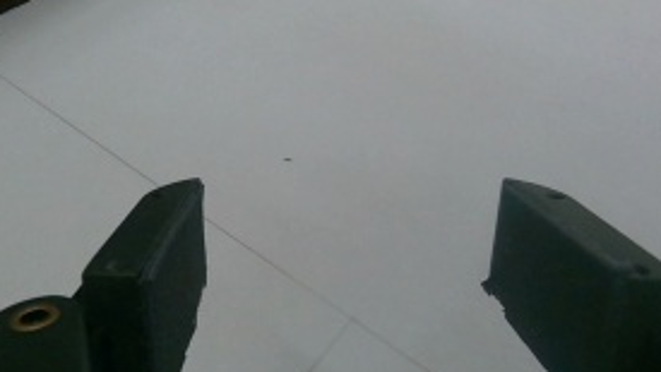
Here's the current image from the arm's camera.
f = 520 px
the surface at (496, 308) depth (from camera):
17.7 cm
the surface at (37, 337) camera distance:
6.2 cm
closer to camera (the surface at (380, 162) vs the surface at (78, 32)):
the surface at (380, 162)
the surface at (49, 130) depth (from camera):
24.0 cm
